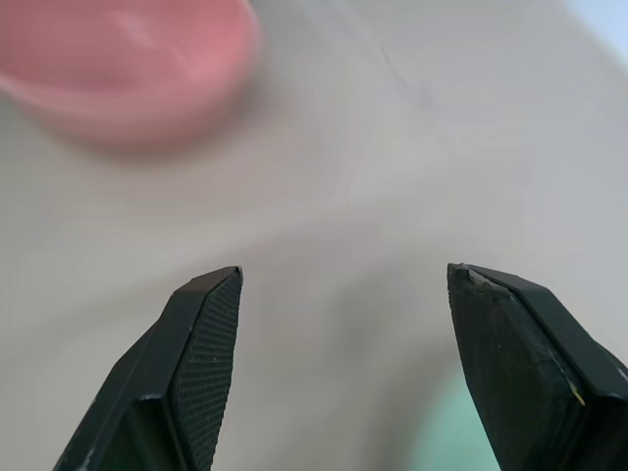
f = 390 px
**Question:** Point [183, 305] nearer to the lens than point [224, 274]?
**Answer:** Yes.

**Question:** How far does point [153, 334] lie from the point of view of this shot?
**Answer:** Depth: 6.7 centimeters.

**Question:** Looking at this photo, what's the depth of point [534, 325]?
**Answer:** Its depth is about 6.7 centimeters.

**Question:** What is the depth value of point [219, 290]?
**Answer:** Estimated at 8.2 centimeters.

**Question:** Please tell me the depth of point [168, 324] as seen from the camera.
**Answer:** The camera is 6.9 centimeters from point [168, 324].

